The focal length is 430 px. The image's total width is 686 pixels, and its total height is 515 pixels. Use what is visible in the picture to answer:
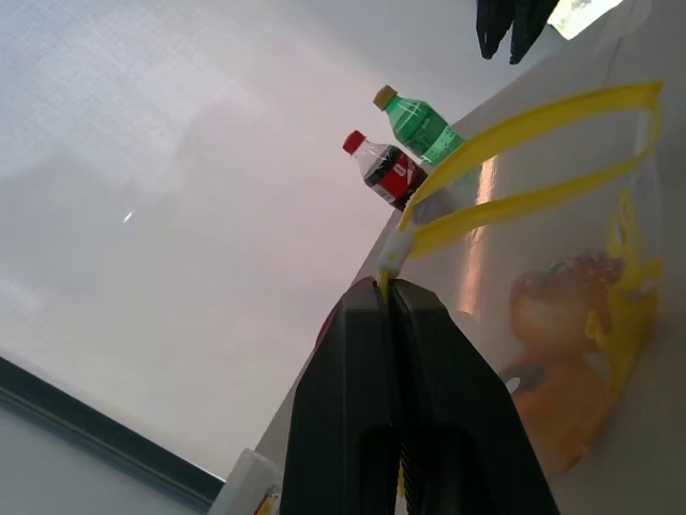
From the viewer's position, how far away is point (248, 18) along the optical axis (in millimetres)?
863

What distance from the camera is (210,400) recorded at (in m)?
0.863

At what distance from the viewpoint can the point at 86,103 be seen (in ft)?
2.625

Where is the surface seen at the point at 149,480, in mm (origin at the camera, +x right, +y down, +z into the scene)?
(-385, 434, 836)

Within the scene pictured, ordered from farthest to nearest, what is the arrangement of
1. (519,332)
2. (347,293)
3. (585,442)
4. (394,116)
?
(394,116)
(519,332)
(585,442)
(347,293)

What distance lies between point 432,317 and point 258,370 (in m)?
0.859

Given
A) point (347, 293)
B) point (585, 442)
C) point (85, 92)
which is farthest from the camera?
point (85, 92)

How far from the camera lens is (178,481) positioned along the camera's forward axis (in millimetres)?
845

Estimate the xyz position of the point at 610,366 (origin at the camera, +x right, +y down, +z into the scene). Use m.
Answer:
(0.130, 0.050, 0.202)

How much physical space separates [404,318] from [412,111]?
1.835ft

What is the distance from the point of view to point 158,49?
2.702ft

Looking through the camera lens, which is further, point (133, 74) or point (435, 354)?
point (133, 74)

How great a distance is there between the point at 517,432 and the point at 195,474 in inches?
37.40

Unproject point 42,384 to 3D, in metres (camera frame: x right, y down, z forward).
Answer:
(-0.589, 0.239, 0.821)

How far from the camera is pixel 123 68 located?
0.811 meters

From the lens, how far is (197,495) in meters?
0.847

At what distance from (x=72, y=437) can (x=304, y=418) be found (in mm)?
982

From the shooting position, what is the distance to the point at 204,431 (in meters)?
0.859

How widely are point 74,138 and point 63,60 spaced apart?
0.479ft

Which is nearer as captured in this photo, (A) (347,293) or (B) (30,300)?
(A) (347,293)

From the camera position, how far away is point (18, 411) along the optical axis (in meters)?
0.798

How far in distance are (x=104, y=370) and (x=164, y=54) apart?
0.638 meters
